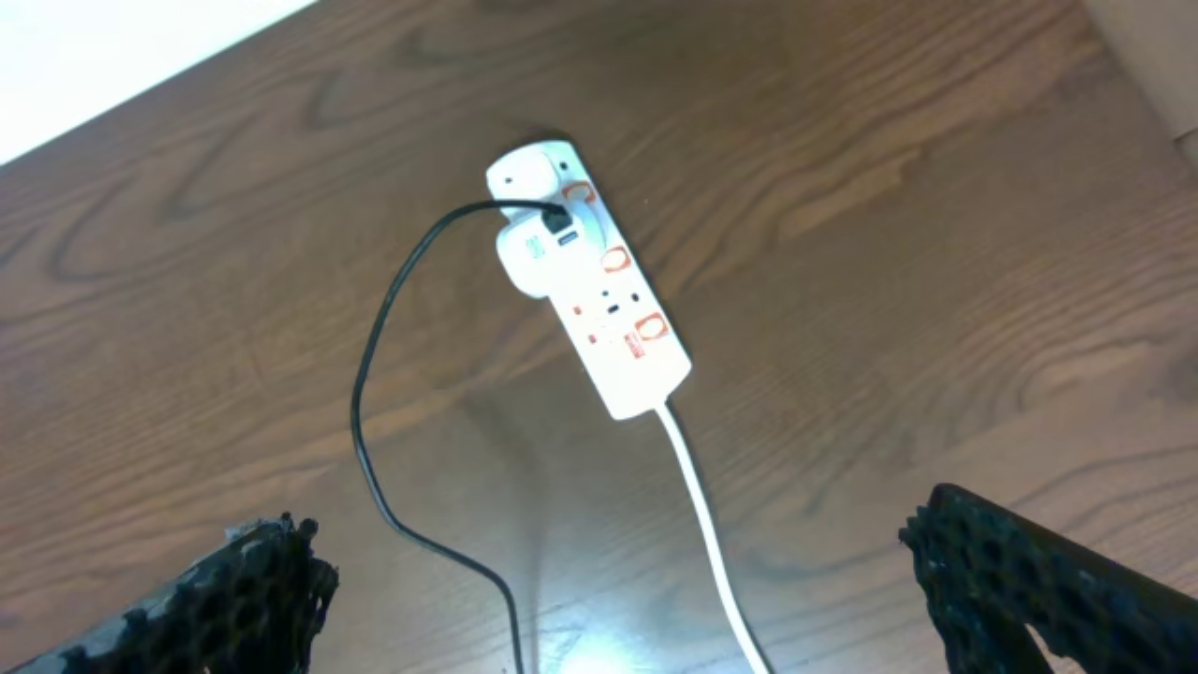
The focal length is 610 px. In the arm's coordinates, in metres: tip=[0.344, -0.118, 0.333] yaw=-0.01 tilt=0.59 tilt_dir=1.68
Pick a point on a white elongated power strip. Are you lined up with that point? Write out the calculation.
White elongated power strip: pixel (609, 307)
Where the gripper would land: (633, 460)
Gap right in the image ≈ -0.016 m
Gap up in the image ≈ 0.104 m
Image right, in the arm's axes = (cos(yaw), sin(yaw)) = (cos(-0.01), sin(-0.01)) = (1.000, -0.010)
Image up, in the arm's axes = (-sin(yaw), cos(yaw)) = (0.010, 1.000)
Move = gap right × image right + gap up × image up = -0.016 × (1.000, -0.010) + 0.104 × (0.010, 1.000) = (-0.015, 0.104) m
Goal = tip + move = (0.344, -0.118) + (-0.015, 0.104) = (0.329, -0.014) m
Distance to move = √((-0.015)² + 0.104²) = 0.105 m
Lined up (within 0.02 m)? 0.105 ≥ 0.02, so no
